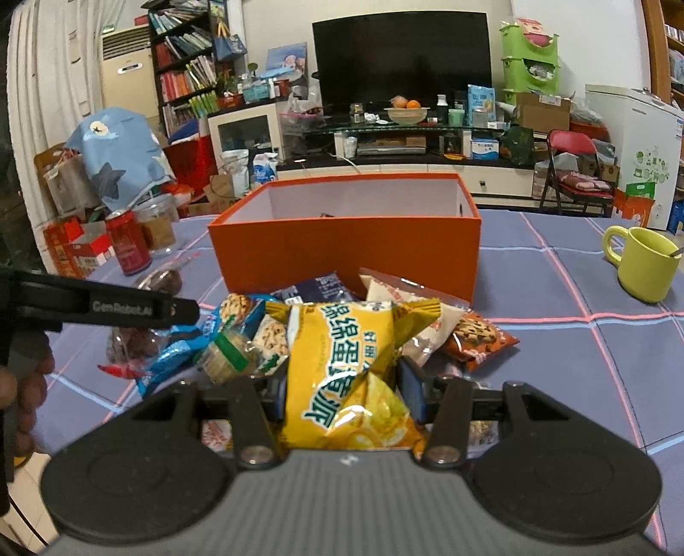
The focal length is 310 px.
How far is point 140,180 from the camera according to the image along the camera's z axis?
46.21 inches

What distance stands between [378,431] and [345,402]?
0.047 ft

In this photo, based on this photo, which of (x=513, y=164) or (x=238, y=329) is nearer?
(x=238, y=329)

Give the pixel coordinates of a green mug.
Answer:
[644,263]

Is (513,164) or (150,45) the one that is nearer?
(513,164)

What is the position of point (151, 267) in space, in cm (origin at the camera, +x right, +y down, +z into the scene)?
(-36.5, -3.1, 49.7)

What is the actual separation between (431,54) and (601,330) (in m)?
1.749

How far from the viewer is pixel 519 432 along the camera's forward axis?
58 millimetres

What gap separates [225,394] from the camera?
0.282 ft

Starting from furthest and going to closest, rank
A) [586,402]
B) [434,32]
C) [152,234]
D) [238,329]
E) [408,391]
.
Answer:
[434,32]
[152,234]
[238,329]
[586,402]
[408,391]

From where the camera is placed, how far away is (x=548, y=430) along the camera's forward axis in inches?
2.22

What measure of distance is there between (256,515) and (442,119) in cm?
177.1

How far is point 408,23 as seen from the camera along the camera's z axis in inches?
51.72

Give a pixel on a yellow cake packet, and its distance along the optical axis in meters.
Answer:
(342, 368), 0.104 meters

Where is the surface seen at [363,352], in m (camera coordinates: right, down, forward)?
(0.004, 0.024, 0.109)

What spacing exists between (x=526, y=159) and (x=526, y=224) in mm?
1132

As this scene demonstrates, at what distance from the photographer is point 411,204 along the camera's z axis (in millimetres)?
434

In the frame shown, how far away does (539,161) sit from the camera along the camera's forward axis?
1.361 metres

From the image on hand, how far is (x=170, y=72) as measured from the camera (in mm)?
1695
